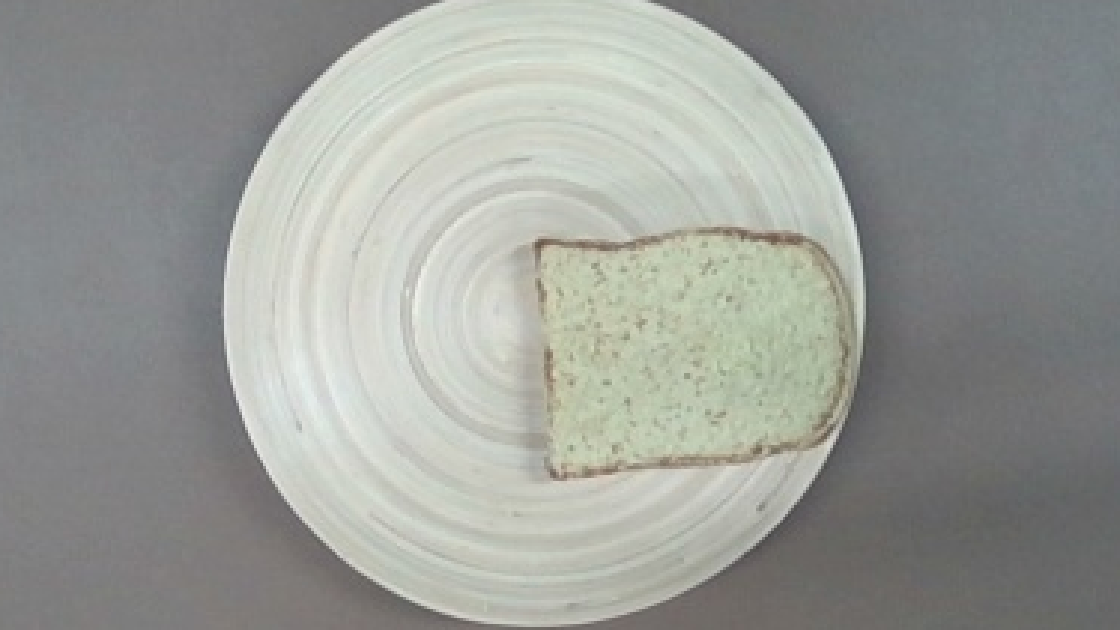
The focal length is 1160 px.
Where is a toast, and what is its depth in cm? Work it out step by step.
Position in the image: (700, 353)
Edge pixels: (546, 361), (859, 338)
Size in pixels = √((859 - 546)² + (361 - 338)²) = 314 px
Actual size ≈ 14.6 cm
Depth = focal length · actual size / size in pixels = 1160 · 14.6 / 314 = 53.9 cm
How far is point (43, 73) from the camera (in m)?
0.575
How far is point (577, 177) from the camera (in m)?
0.561
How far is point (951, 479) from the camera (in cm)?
58.9
